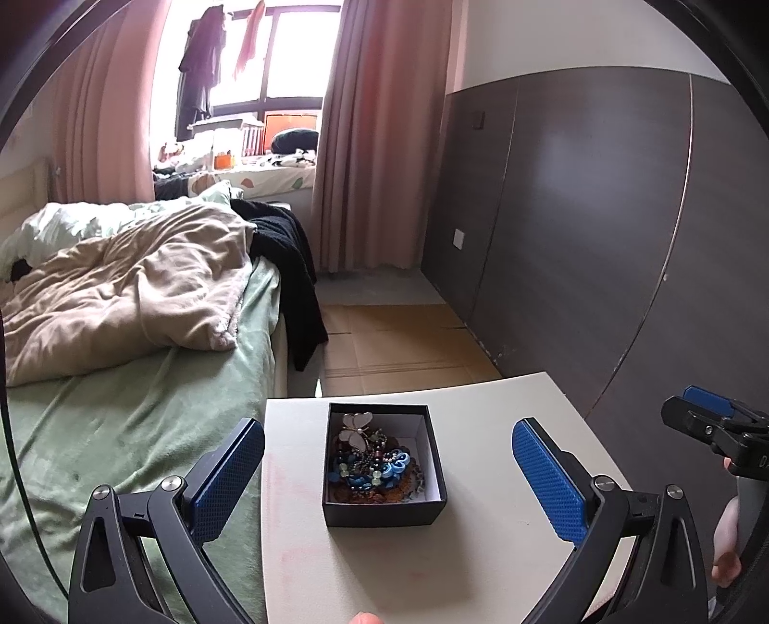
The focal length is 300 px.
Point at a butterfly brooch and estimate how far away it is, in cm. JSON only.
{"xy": [356, 423], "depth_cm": 28.7}
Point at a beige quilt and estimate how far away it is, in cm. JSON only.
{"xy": [164, 282], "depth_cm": 44.9}
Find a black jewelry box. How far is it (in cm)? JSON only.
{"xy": [409, 423], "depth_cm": 31.7}
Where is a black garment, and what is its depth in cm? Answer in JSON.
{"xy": [279, 237], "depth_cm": 80.6}
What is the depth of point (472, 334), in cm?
135.4
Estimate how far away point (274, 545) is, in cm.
20.6
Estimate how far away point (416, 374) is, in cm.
110.1
